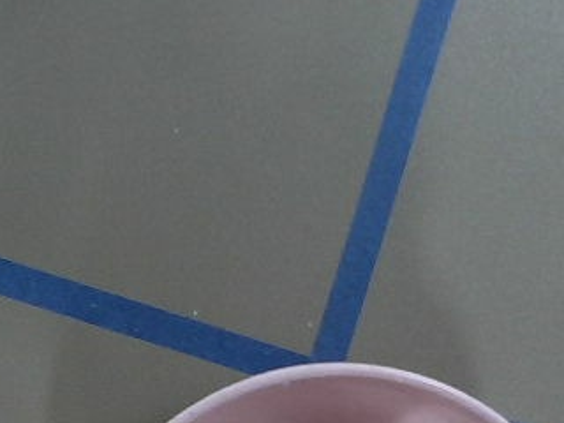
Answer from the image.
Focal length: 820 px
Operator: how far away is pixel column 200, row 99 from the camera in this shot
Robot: roughly 23.2 centimeters
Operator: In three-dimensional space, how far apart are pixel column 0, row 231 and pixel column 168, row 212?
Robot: roughly 4.7 centimeters
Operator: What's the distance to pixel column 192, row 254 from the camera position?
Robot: roughly 23.1 centimeters
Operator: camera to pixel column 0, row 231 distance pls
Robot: roughly 22.8 centimeters
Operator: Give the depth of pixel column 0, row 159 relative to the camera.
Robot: roughly 22.9 centimeters
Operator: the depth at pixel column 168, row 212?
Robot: roughly 23.1 centimeters
